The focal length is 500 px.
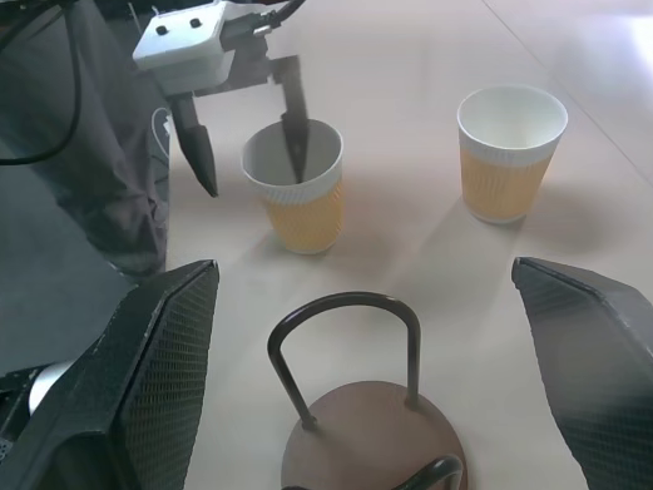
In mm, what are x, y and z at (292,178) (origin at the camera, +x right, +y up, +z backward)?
(-25, 49, -365)

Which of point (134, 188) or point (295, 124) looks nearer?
point (295, 124)

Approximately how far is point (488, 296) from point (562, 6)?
42.1cm

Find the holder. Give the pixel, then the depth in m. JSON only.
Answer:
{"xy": [364, 430], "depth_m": 0.296}

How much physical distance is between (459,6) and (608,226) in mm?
363

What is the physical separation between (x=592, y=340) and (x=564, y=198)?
1.161 feet

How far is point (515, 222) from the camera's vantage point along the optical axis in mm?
385

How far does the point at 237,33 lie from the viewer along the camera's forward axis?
0.247 meters

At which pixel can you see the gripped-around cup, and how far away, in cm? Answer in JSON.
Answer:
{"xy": [295, 193], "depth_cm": 32.6}

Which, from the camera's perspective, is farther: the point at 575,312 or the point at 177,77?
the point at 177,77

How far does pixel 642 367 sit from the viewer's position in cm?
6.6

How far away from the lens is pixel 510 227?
0.382 metres

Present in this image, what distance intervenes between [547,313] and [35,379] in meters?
0.486

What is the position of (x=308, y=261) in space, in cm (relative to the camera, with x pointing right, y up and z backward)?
(-1.4, -1.3, -38.6)

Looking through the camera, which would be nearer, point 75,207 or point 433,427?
point 433,427

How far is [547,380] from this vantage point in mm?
91

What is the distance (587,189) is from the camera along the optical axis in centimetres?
39.6

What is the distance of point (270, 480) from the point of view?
0.948 feet

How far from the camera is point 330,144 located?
0.343 metres
